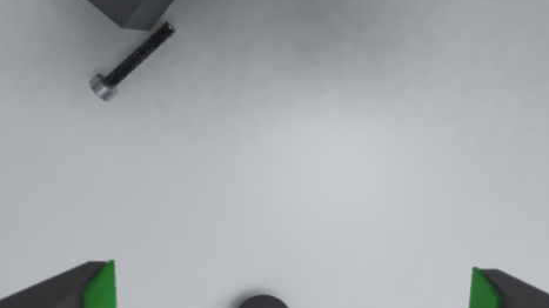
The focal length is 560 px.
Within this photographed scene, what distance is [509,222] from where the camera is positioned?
334mm

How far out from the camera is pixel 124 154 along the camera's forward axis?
0.330 m

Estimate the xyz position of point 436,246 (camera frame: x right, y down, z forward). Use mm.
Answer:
(99, 56, 337)

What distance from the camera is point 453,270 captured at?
0.340 metres

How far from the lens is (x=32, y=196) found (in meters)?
0.336

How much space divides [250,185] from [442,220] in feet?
0.386

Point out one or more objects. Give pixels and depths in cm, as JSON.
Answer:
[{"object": "bolt", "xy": [128, 65], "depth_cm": 31.0}]

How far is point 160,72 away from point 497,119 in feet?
0.647

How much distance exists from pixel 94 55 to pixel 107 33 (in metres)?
0.015

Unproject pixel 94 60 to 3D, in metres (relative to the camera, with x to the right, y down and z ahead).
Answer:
(-0.101, -0.053, 0.320)

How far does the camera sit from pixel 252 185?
33.2cm

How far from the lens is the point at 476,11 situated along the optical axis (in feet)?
1.019

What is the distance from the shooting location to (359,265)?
1.118 ft

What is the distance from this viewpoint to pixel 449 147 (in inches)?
12.82

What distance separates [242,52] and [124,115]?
0.255 feet
